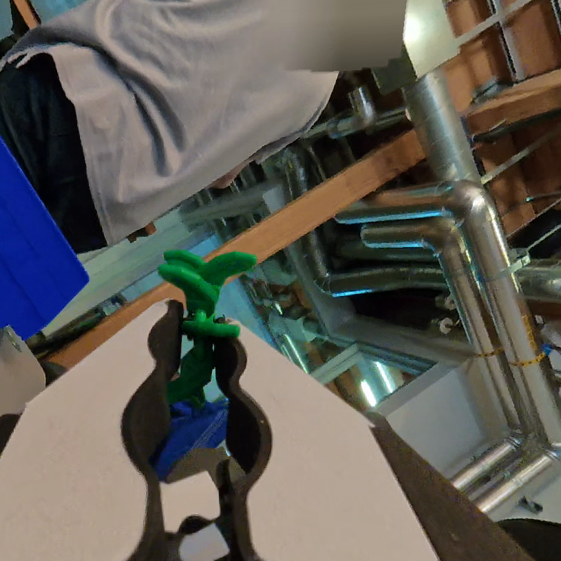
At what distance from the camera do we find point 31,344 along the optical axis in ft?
9.93

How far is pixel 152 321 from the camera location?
0.12 m

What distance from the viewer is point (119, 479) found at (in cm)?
7.7

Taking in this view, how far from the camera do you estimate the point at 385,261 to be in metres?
4.25

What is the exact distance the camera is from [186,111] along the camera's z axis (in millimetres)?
856

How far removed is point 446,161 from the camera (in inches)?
121.53

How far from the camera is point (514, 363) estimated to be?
302.5 centimetres
